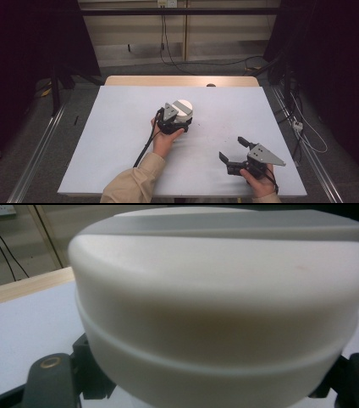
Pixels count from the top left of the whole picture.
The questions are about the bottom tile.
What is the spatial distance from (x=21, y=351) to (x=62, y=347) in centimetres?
3.4

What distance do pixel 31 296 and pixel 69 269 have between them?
4.69 inches

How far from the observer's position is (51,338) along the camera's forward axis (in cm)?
17.5

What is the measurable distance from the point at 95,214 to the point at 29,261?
50.7cm

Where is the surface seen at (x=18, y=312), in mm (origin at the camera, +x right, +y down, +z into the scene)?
(-181, 6, 205)

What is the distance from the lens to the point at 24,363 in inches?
6.02

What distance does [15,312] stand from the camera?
0.205 meters

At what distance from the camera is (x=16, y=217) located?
3.196 ft

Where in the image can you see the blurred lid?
(212, 289)

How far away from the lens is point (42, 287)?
0.285 metres

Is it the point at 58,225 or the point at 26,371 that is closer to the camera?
the point at 26,371

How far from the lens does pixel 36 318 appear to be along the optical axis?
19.6 centimetres

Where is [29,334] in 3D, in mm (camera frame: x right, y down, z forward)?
(-148, 27, 179)

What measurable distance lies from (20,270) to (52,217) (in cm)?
36.7

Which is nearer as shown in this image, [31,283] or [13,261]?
[31,283]

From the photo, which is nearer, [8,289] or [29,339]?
[29,339]

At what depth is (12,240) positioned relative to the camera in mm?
998

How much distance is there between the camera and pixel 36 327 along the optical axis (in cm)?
18.6
